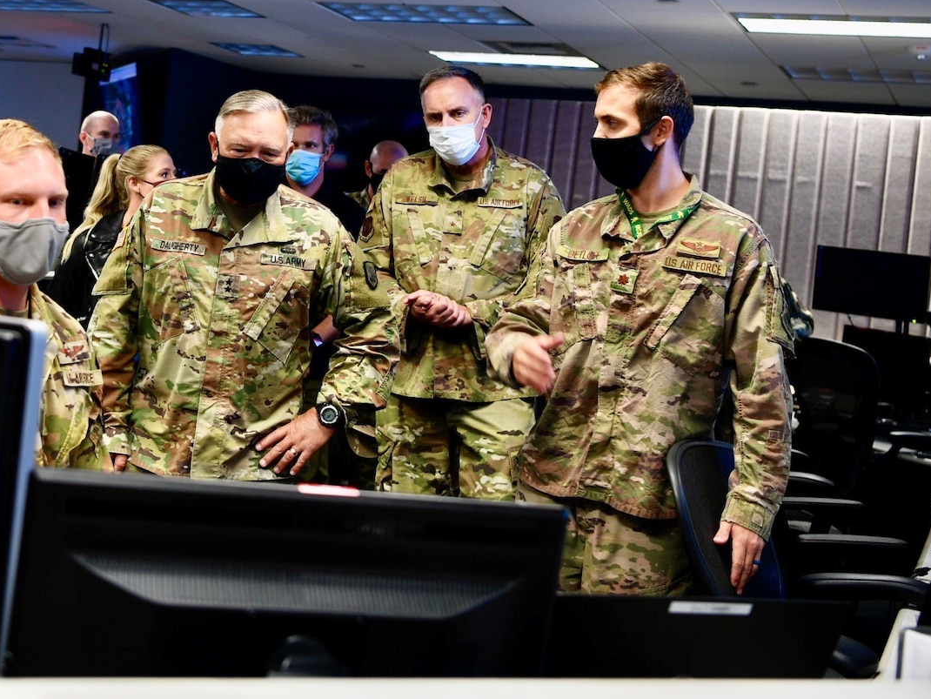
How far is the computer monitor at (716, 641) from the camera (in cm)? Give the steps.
Opposite edges: (549, 637), (836, 643)
Actual span ≈ 29.2 cm
Apparent span = √((836 − 549)² + (643 − 637)²) = 287 px
Focal length ≈ 1110 px
Distance from the camera = focal length × actual span ÷ apparent span = 1110 × 29.2 ÷ 287 = 112.9 cm
